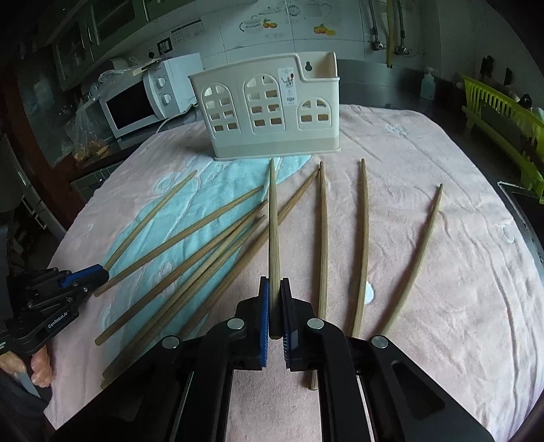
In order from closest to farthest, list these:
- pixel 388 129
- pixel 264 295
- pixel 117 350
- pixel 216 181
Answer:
1. pixel 264 295
2. pixel 117 350
3. pixel 216 181
4. pixel 388 129

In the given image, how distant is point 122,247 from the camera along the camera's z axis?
0.214 metres

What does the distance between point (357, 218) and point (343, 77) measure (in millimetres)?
932

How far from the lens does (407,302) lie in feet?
0.418

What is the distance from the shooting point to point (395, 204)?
19.0 centimetres

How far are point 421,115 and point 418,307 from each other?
19.42 inches

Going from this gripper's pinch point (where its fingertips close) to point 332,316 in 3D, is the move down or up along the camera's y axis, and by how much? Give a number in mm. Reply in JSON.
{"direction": "down", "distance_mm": 23}

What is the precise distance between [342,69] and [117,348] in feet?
3.720

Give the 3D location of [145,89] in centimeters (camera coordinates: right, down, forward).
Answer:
(-48.8, -54.8, 56.0)

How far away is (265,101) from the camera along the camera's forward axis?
22.5 centimetres

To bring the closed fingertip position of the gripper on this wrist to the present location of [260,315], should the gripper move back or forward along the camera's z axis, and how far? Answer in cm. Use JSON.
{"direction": "back", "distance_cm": 4.9}

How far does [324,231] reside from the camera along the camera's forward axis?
180mm

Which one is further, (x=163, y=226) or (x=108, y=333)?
(x=163, y=226)

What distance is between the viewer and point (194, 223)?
8.60 inches

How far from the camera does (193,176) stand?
0.942 feet

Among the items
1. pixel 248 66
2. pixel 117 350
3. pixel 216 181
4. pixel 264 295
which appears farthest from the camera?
pixel 216 181

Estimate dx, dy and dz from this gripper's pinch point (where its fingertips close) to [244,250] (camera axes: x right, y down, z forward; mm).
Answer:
(-25, -19, 56)

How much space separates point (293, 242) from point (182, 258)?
10.8cm

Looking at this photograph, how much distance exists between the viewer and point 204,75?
202 mm

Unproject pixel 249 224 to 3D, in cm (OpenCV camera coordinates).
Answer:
(-2.2, -0.7, 20.4)

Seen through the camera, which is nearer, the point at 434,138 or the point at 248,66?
the point at 248,66

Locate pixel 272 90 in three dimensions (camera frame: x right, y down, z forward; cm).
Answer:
(0.2, -17.1, 21.2)

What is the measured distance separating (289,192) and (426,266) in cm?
15.9

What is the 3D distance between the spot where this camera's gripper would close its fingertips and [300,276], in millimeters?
37

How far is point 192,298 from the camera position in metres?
0.160

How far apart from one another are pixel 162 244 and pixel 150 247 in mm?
19
